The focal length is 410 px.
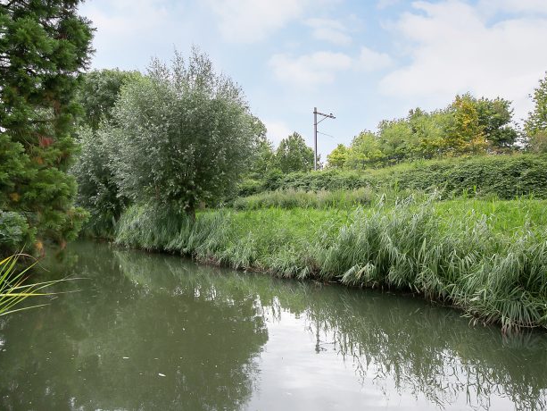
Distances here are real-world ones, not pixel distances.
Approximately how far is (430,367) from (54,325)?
4231 mm

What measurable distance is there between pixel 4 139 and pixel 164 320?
2.89 metres

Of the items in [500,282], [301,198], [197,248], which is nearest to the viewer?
[500,282]

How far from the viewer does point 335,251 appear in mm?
7142

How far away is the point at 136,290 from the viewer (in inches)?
278

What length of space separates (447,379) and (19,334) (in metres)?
4.42

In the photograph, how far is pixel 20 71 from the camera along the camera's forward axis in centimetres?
493

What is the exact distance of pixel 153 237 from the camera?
12.3 meters

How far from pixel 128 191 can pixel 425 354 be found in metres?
9.74

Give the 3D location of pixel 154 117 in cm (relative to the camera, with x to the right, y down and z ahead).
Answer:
(-320, -236, 1089)

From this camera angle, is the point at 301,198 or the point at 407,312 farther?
the point at 301,198

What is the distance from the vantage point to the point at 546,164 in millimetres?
11105

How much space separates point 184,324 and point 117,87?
2108cm

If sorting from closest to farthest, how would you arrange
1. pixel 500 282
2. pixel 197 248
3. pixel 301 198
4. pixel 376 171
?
pixel 500 282, pixel 197 248, pixel 301 198, pixel 376 171

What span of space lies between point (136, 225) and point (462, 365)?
36.6 feet

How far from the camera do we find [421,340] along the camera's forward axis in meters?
4.64

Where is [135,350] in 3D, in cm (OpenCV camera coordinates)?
(-142, 148, 413)

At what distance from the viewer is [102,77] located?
22.9 meters

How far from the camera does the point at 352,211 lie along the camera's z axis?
8901 mm

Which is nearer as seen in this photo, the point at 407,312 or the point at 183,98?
the point at 407,312

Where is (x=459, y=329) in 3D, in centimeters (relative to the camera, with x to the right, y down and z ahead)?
(220, 147, 502)

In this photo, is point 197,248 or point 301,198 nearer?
point 197,248

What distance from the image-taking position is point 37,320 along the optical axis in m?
5.02
